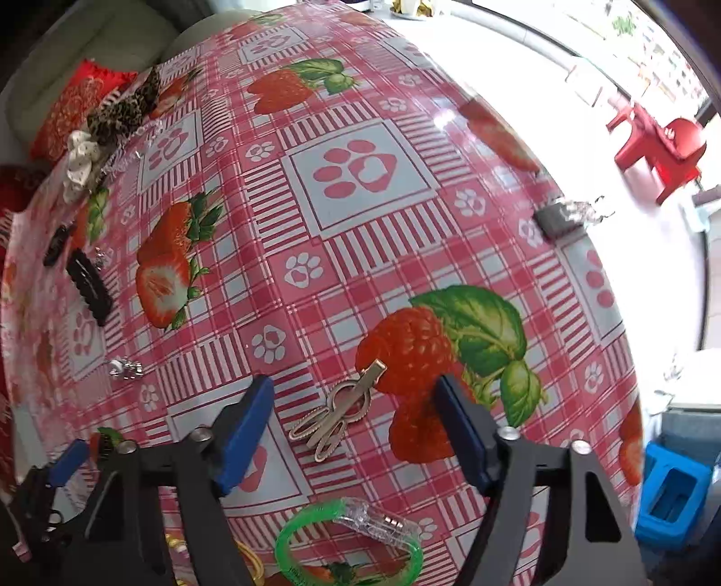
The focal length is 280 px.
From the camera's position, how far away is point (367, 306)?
131 millimetres

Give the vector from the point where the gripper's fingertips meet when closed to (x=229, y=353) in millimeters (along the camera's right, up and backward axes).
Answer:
(-65, 13, -4)

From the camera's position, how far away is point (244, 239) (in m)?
0.144

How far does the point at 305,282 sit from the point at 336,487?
104 mm

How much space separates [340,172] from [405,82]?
0.357ft

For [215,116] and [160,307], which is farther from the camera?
[215,116]

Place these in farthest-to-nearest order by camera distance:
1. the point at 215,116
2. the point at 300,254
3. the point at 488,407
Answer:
the point at 215,116 > the point at 300,254 > the point at 488,407

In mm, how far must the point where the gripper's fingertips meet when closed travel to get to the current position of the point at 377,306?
39

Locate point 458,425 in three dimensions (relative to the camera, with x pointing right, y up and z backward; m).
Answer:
(0.037, -0.041, -0.086)

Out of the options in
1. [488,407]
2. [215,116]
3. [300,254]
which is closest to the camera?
[488,407]

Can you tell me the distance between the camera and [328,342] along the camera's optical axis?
0.423ft

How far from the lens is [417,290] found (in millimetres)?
130

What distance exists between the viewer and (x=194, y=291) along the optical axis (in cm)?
14.2

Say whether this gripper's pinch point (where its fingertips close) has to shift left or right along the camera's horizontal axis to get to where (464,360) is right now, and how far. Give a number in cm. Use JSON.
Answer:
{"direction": "right", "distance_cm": 5.1}

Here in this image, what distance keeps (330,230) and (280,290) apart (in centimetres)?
4.1

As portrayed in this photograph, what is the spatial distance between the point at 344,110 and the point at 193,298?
0.158 metres

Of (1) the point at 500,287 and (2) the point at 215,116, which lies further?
(2) the point at 215,116

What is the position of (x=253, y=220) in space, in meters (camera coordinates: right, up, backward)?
(-0.057, 0.049, -0.145)

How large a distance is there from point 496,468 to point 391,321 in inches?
3.19

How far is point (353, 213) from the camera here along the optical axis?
5.52 inches

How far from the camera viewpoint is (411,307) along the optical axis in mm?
129

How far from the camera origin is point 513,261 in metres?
0.129

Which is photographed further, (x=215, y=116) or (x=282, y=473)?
(x=215, y=116)

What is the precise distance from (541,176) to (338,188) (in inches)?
5.35

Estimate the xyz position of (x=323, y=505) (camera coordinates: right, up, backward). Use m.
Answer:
(-0.015, -0.099, -0.112)

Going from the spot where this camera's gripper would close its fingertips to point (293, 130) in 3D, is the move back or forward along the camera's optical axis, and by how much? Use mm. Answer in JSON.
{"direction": "forward", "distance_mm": 28}

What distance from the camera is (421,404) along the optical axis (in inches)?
4.73
